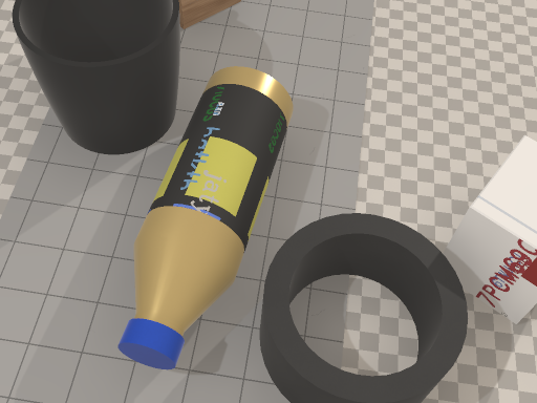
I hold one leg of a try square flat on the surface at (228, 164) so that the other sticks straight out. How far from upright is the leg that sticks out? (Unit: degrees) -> 17
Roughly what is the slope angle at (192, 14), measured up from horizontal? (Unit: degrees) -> 90
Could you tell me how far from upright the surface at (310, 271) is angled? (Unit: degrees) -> 0
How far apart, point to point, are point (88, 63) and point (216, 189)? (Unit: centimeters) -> 9.5
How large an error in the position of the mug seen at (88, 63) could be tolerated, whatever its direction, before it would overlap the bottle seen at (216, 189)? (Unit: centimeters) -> 1.7
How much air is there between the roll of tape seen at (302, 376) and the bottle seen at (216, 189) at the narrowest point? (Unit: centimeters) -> 1.7
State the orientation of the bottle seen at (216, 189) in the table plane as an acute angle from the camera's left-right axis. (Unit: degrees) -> 74
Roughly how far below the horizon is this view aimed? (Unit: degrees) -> 57
